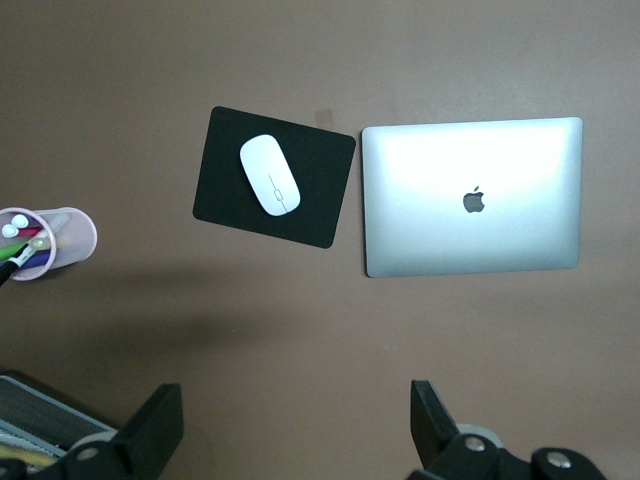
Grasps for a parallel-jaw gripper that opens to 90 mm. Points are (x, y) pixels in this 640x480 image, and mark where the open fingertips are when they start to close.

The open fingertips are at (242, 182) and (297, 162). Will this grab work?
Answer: Yes

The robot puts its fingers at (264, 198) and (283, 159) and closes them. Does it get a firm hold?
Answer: No

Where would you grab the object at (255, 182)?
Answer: [[246, 186], [296, 164]]

